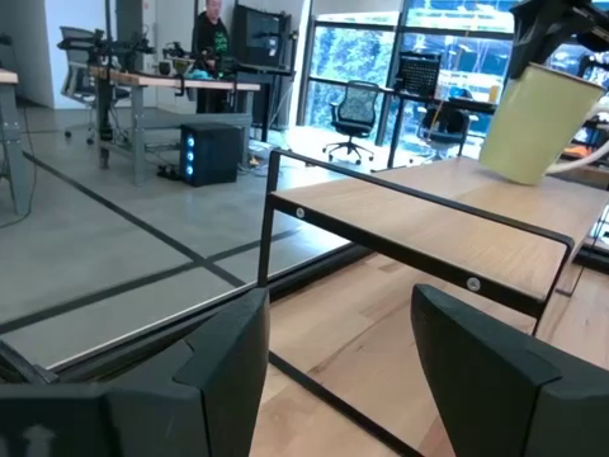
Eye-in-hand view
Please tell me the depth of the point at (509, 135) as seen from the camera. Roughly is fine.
That's 45 centimeters.

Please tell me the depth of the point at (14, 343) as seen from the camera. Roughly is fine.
That's 155 centimeters.

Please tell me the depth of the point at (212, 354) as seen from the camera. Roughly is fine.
That's 7 centimeters.

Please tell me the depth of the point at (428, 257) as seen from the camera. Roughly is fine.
That's 25 centimeters.

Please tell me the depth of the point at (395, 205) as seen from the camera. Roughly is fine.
That's 33 centimeters.

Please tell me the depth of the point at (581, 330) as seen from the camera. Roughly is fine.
That's 48 centimeters.

